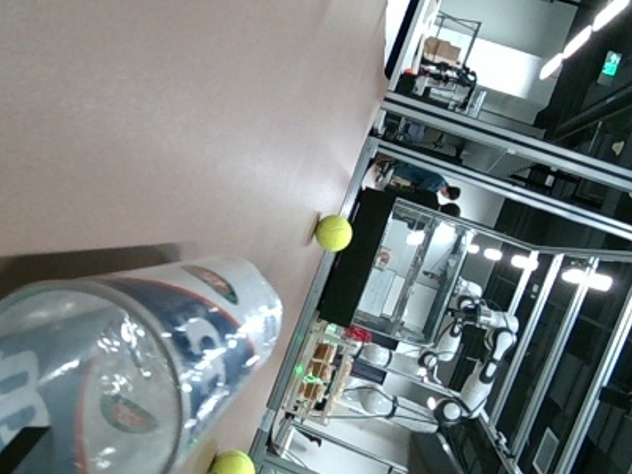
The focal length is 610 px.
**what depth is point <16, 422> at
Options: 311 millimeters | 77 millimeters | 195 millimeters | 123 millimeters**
195 millimeters

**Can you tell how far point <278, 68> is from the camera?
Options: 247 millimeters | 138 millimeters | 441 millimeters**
441 millimeters

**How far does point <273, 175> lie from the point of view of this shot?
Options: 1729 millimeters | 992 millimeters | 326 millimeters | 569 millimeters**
569 millimeters

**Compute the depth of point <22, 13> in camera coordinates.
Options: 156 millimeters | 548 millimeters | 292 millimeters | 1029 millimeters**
156 millimeters

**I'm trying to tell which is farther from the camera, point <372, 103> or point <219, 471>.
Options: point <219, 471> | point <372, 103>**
point <372, 103>

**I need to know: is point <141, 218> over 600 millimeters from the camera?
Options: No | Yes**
No

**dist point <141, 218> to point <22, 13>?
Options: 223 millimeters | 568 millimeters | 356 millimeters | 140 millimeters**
140 millimeters

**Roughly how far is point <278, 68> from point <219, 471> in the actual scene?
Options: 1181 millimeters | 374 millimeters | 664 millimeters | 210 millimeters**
664 millimeters

